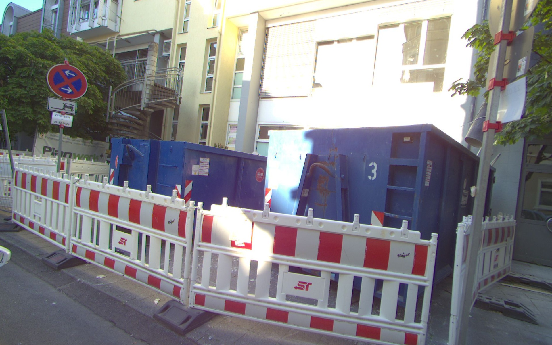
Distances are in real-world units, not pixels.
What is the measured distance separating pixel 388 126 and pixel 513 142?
201 inches

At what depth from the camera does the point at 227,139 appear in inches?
514

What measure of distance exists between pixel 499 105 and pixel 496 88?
10 centimetres

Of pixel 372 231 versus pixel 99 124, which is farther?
pixel 99 124

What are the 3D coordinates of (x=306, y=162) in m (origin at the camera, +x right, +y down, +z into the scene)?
(0.39, -0.23, 3.83)

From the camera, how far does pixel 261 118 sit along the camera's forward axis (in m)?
12.2

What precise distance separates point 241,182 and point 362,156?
108 inches

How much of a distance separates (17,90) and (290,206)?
9.03 meters

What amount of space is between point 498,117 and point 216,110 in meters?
11.7

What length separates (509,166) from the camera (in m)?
7.33

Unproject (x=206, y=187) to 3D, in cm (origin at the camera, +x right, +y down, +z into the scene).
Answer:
(-122, 12, 490)

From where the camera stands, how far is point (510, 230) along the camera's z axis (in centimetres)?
506

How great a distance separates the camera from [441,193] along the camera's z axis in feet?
12.2

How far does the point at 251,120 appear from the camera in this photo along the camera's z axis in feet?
39.3

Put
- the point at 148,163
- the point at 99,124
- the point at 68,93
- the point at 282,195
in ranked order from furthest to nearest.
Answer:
1. the point at 99,124
2. the point at 68,93
3. the point at 148,163
4. the point at 282,195

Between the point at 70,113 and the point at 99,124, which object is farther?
the point at 99,124

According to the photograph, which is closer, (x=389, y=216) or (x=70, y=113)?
(x=389, y=216)

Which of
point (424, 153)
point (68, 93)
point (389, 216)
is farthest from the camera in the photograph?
point (68, 93)

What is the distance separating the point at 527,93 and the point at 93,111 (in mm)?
11732

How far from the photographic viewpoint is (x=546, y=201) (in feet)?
23.1

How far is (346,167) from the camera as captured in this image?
11.7 ft

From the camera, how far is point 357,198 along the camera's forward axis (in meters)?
3.49

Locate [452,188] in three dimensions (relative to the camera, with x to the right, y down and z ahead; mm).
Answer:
(2588, 117, 4178)
